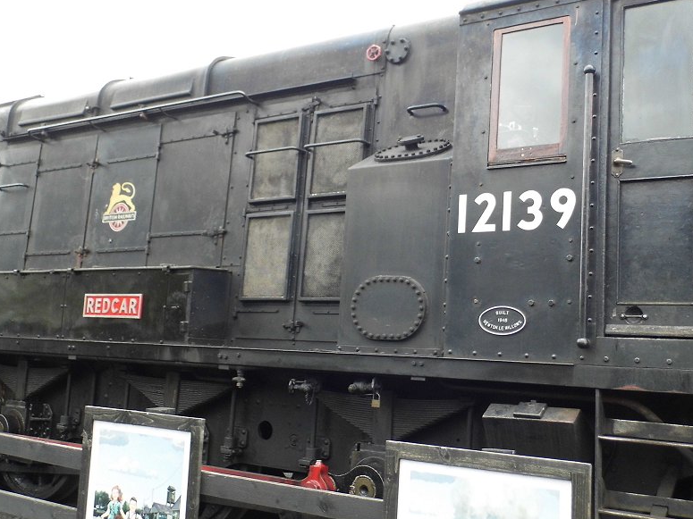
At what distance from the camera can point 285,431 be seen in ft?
16.3

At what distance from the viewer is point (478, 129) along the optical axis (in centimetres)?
398

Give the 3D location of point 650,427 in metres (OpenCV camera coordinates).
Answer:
(1.49, 0.83, 3.26)

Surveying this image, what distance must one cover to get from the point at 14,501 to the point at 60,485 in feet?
7.42

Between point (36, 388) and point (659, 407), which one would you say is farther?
point (36, 388)

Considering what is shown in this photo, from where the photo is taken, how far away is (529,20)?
156 inches

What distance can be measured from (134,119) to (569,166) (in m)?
4.33

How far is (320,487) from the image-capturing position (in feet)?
14.4

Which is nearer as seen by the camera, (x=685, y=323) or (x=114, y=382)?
(x=685, y=323)

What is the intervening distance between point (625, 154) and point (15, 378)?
5.68 m

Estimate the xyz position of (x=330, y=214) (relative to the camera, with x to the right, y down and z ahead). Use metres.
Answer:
(-0.12, -0.34, 5.09)

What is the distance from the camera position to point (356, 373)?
460 centimetres

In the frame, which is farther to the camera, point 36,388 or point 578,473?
point 36,388

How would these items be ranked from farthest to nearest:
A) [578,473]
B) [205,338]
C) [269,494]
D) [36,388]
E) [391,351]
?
[36,388] > [205,338] > [391,351] > [269,494] > [578,473]

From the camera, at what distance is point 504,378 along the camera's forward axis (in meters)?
3.62

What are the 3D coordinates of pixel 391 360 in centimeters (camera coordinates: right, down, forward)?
(27, 60, 401)

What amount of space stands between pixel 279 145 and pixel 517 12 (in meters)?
2.28

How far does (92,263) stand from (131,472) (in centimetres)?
346

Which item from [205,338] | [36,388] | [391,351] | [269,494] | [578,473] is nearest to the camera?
[578,473]

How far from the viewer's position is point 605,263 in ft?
11.5

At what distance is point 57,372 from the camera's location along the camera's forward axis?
20.2 feet

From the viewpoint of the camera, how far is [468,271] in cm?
386

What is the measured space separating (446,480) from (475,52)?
105 inches
